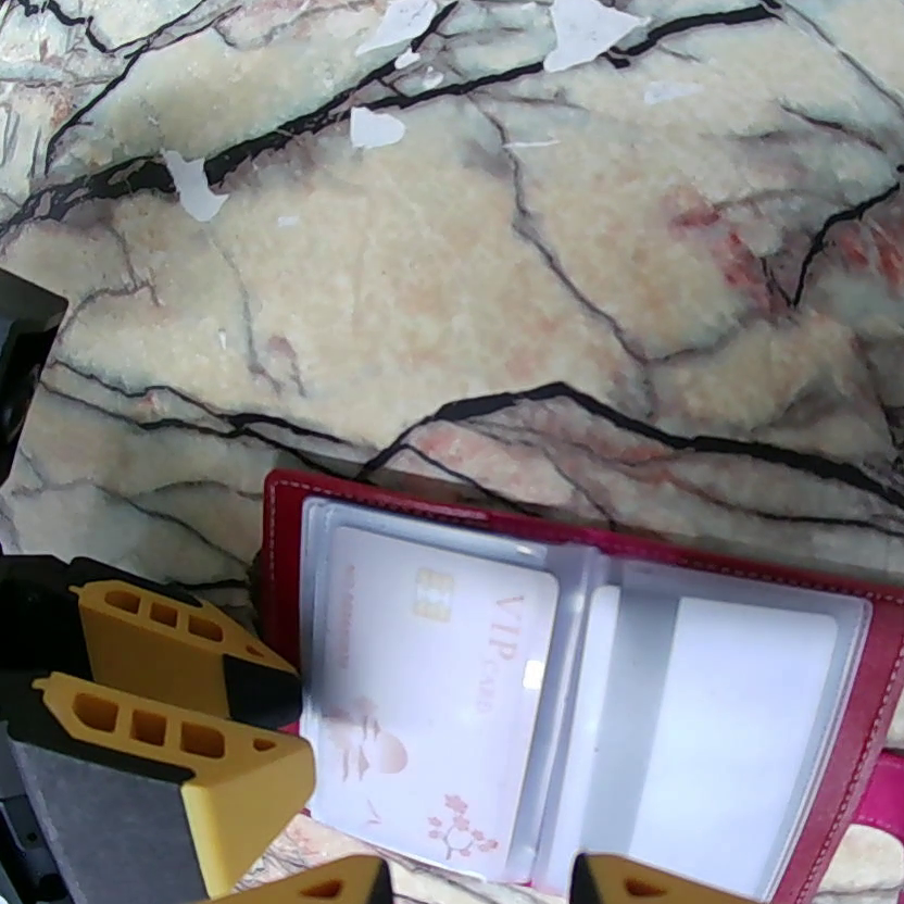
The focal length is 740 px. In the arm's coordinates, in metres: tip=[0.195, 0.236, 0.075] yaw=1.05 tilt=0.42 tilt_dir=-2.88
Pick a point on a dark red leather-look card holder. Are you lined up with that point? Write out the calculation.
Dark red leather-look card holder: at (882, 654)
Where the gripper would land: (595, 640)
Offset right in the picture ≈ 0.064 m
Offset up in the picture ≈ -0.001 m
Picture right, in the arm's axes = (cos(yaw), sin(yaw)) = (cos(1.05), sin(1.05)) = (0.498, 0.867)
Picture up, in the arm's axes = (-sin(yaw), cos(yaw)) = (-0.867, 0.498)
Move = offset right · picture right + offset up · picture up = 0.064 · (0.498, 0.867) + (-0.001) · (-0.867, 0.498) = (0.033, 0.055) m
Target = tip + move = (0.195, 0.236) + (0.033, 0.055) = (0.228, 0.291) m
Distance to move = √(0.033² + 0.055²) = 0.064 m
Lined up (within 0.02 m)? 0.064 ≥ 0.02, so no
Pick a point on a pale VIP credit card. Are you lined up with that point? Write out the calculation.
Pale VIP credit card: at (448, 687)
Where the gripper would land: (595, 640)
Offset right in the picture ≈ -0.034 m
Offset up in the picture ≈ -0.016 m
Picture right, in the arm's axes = (cos(yaw), sin(yaw)) = (cos(1.05), sin(1.05)) = (0.498, 0.867)
Picture up, in the arm's axes = (-sin(yaw), cos(yaw)) = (-0.867, 0.498)
Move = offset right · picture right + offset up · picture up = -0.034 · (0.498, 0.867) + (-0.016) · (-0.867, 0.498) = (-0.003, -0.037) m
Target = tip + move = (0.195, 0.236) + (-0.003, -0.037) = (0.192, 0.199) m
Distance to move = √((-0.003)² + (-0.037)²) = 0.037 m
Lined up (within 0.02 m)? 0.037 ≥ 0.02, so no
